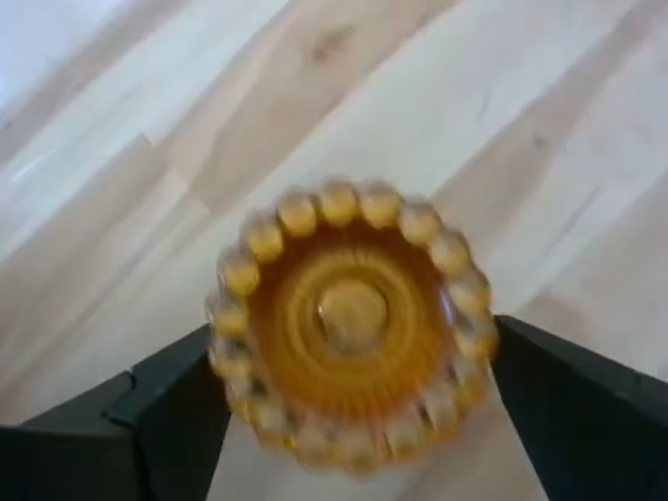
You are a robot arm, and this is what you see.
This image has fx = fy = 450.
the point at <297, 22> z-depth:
167 mm
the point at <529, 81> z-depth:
160 mm
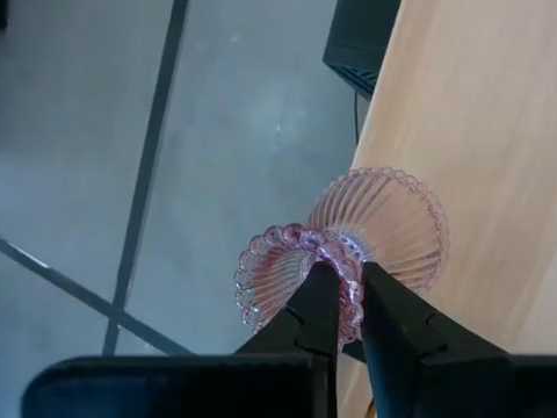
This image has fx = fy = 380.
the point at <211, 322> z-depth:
1521 mm
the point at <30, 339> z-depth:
2051 mm
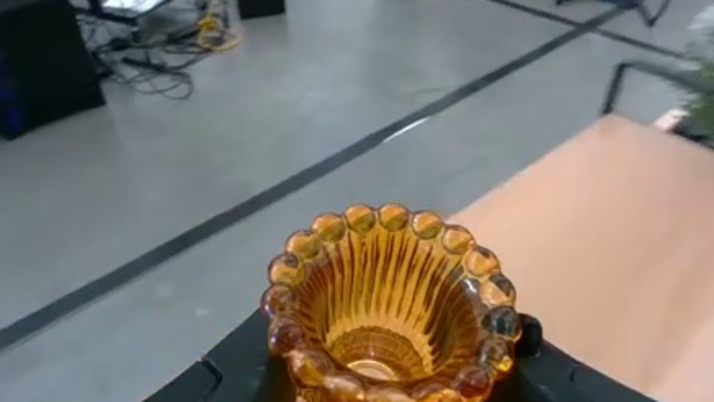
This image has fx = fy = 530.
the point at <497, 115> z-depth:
2234 mm
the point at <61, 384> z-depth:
1276 mm
